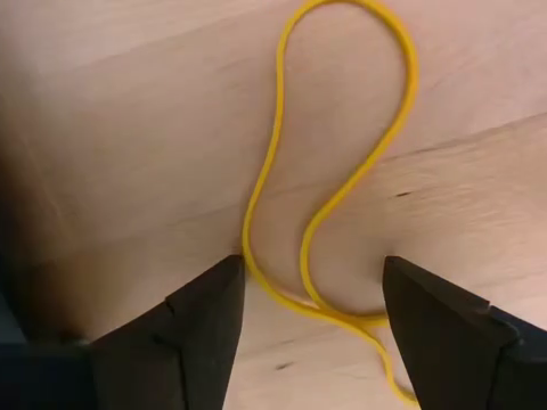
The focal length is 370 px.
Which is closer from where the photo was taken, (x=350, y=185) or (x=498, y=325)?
(x=498, y=325)

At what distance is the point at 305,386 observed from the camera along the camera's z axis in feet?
0.367

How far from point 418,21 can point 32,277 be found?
0.393 ft

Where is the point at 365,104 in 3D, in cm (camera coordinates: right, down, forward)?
(2.3, -2.5, 9.1)

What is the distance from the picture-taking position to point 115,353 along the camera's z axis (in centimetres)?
4.0

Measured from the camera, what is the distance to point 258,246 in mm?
100

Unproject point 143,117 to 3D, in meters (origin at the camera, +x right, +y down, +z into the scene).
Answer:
(-0.032, -0.021, 0.091)

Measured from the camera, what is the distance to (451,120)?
9.2 cm

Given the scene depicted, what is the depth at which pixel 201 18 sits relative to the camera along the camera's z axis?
0.085 metres

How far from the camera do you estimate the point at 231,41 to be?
8.7cm

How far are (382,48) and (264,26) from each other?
0.028 meters

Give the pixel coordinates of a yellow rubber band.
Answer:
[339,171]

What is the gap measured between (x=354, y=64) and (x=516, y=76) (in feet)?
0.133

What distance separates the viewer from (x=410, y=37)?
0.286 ft

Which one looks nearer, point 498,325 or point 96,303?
point 498,325

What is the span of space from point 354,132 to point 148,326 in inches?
2.53

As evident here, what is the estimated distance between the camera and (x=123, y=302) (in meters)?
0.104
